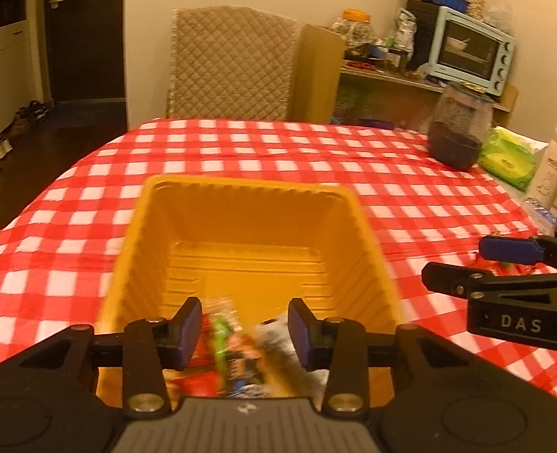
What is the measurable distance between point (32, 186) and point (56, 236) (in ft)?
5.618

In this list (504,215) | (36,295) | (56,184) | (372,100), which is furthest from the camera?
(372,100)

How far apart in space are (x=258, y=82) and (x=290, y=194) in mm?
921

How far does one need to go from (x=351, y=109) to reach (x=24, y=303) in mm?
1466

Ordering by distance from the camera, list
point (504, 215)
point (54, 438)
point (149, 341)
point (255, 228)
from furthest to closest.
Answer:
point (504, 215), point (255, 228), point (149, 341), point (54, 438)

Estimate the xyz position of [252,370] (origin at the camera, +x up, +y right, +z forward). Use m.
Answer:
(-0.093, -0.015, 0.207)

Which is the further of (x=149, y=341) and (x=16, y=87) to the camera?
(x=16, y=87)

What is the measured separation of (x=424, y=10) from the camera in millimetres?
1069

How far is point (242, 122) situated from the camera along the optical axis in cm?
62.7

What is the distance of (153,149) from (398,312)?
433 mm

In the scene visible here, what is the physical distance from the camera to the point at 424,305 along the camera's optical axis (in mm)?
328

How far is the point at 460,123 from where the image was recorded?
569 mm

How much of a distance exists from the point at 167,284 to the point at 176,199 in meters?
0.084

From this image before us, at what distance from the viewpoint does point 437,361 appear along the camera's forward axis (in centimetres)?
8.1

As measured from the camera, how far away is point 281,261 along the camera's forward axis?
349 millimetres

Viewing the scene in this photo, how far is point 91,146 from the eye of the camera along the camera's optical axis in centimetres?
198.7

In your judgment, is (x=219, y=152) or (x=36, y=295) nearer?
(x=36, y=295)

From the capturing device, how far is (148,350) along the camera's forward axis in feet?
0.260

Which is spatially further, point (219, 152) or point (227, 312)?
point (219, 152)

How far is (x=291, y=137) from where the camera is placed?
0.606 meters

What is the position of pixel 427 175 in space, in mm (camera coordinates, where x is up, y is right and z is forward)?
(90, 270, 569)

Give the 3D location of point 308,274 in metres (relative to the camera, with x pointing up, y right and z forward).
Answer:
(-0.048, 0.030, 0.341)

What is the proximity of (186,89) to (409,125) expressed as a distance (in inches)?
39.75
